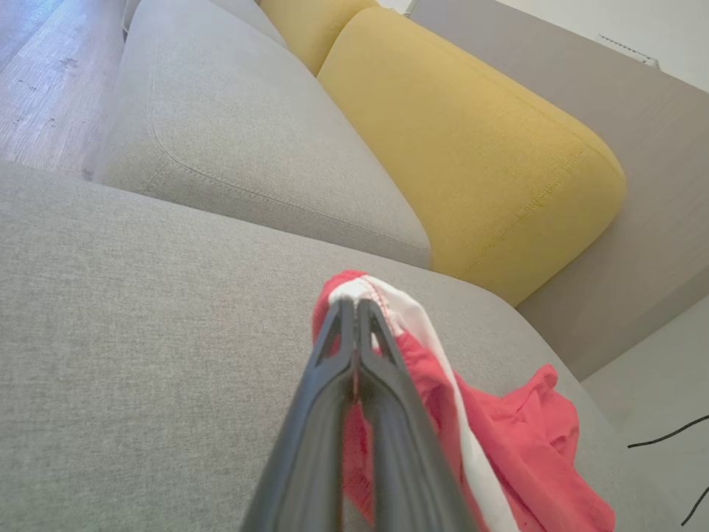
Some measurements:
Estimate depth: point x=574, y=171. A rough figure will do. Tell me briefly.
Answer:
Depth: 665 millimeters.
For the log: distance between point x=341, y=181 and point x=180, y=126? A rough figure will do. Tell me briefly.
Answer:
The distance is about 259 millimeters.
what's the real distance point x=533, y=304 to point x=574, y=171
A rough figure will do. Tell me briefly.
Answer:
Looks like 382 millimeters.
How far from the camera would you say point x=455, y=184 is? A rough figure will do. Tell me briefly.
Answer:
Roughly 804 millimeters from the viewpoint.
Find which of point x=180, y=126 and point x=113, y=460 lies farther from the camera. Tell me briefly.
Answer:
I think point x=180, y=126.
